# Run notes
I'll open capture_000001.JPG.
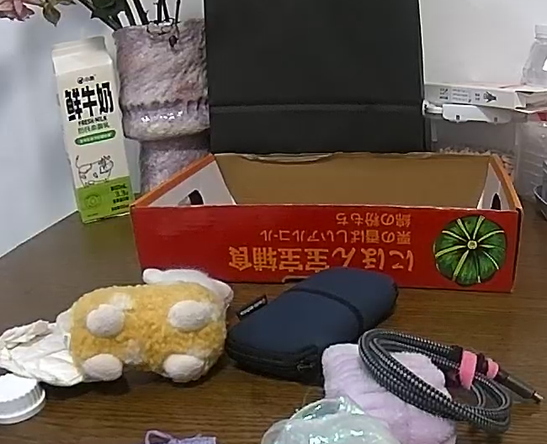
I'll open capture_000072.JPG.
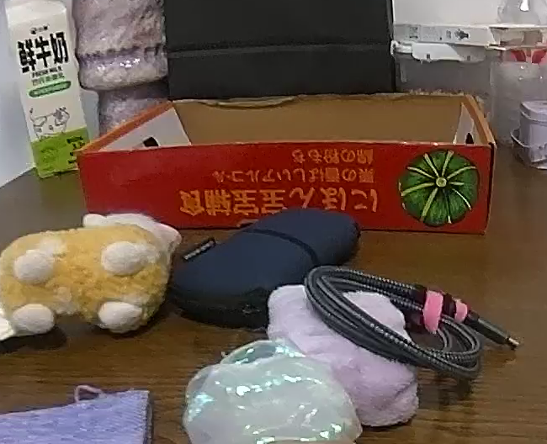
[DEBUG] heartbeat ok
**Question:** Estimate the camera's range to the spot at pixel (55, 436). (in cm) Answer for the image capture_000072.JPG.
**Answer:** About 26.1 cm.

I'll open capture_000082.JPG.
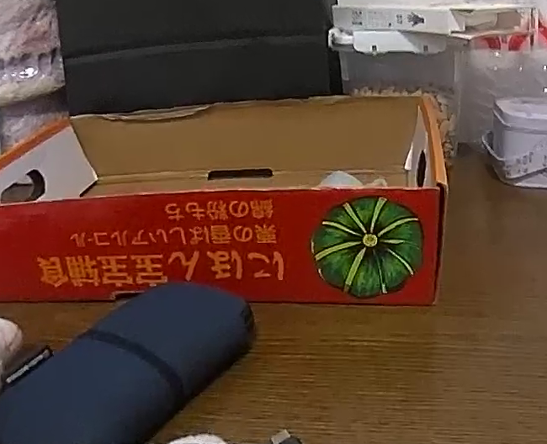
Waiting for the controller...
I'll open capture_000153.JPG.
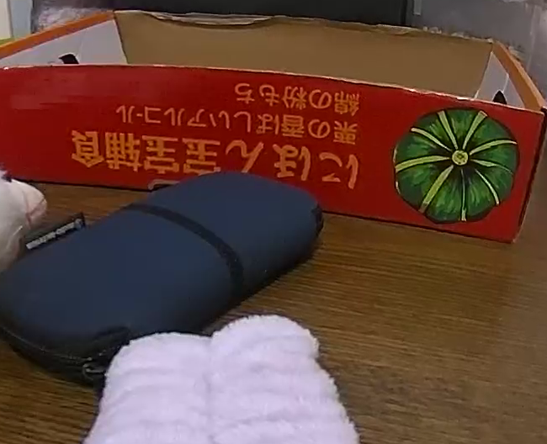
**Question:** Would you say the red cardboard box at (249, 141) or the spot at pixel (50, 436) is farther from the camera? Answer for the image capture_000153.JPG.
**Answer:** The red cardboard box at (249, 141).

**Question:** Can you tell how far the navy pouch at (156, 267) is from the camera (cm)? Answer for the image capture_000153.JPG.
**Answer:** About 20.9 cm.

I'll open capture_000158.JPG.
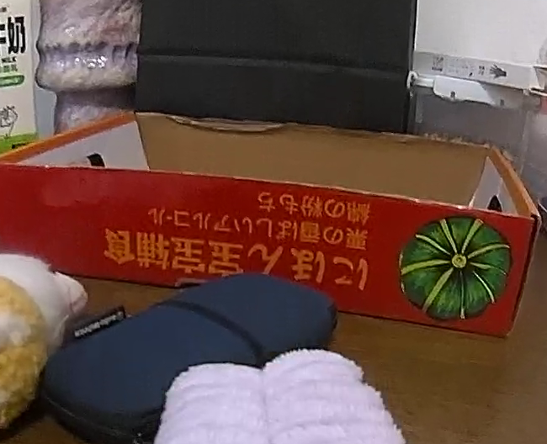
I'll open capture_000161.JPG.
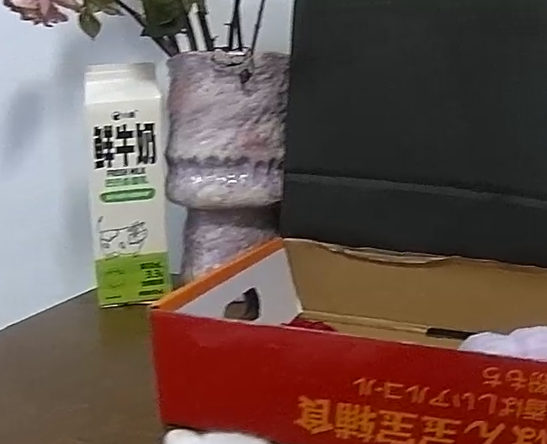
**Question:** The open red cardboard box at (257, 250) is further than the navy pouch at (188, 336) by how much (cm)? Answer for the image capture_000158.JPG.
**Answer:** About 9.5 cm.

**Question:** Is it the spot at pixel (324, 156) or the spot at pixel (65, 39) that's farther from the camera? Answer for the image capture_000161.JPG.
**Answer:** The spot at pixel (65, 39).

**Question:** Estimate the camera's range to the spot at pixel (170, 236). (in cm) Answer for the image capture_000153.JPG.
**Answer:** About 22.4 cm.

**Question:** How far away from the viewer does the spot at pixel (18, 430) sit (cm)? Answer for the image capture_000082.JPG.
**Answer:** About 23.1 cm.

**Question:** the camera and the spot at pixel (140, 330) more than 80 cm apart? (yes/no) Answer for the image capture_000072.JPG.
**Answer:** No.

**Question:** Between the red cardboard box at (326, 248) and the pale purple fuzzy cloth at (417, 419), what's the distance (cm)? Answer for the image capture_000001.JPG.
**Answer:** About 24.2 cm.

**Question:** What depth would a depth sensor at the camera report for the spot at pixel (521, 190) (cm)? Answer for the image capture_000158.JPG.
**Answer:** About 35.7 cm.

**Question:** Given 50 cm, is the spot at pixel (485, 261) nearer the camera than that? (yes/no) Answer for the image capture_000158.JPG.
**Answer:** Yes.

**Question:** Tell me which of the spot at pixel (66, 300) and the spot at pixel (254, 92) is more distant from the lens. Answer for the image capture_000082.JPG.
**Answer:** The spot at pixel (254, 92).

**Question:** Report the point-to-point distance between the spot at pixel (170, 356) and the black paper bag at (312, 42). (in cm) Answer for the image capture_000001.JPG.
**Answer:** About 45.0 cm.

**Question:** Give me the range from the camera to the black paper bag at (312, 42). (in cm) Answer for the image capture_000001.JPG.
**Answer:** About 69.8 cm.

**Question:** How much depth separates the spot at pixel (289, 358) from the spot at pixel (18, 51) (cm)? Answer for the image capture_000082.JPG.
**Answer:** About 26.3 cm.

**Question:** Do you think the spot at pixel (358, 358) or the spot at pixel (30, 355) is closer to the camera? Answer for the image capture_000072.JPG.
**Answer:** The spot at pixel (358, 358).

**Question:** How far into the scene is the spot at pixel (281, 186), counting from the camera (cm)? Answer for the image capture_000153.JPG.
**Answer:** About 27.5 cm.

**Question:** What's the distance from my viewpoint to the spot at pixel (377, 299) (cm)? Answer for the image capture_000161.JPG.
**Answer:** About 52.4 cm.

